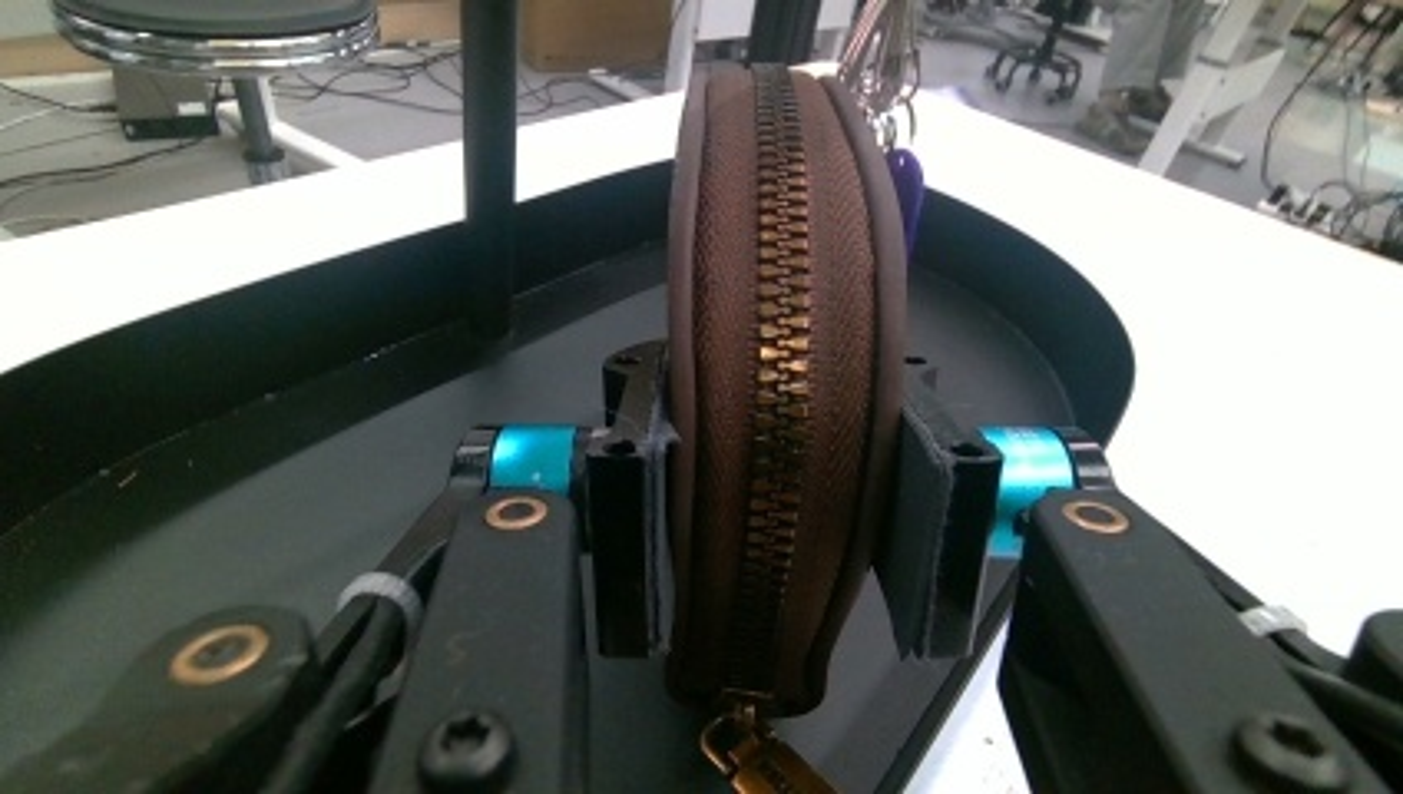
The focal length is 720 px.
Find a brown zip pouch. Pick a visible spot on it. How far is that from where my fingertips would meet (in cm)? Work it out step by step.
Where the fingertips would meet: pixel (763, 444), depth ≈ 11.4 cm
Brown zip pouch: pixel (785, 243), depth ≈ 8.2 cm
Ahead = object depth − fingertip depth = 8.2 − 11.4 = -3.2 cm
Right of the fingertips ≈ 0.0 cm
Down from the fingertips ≈ -2.5 cm
Distance = √(ahead² + right² + down²) = √((-3.2)² + 0.0² + (-2.5)²) = 4.1 cm
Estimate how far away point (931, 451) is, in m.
0.08
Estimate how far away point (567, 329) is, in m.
0.21
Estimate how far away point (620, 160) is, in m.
0.32
